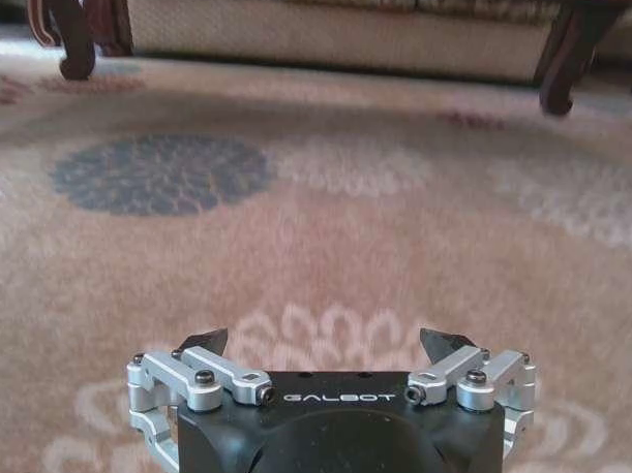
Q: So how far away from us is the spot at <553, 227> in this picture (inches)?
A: 24.1 inches
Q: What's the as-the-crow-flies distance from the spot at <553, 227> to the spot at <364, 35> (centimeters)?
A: 121.7 centimeters
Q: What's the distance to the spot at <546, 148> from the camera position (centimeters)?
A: 98.0 centimeters
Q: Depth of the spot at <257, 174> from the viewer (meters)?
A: 0.701 meters
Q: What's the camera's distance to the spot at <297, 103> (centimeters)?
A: 116.5 centimeters
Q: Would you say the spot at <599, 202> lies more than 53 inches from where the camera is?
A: no
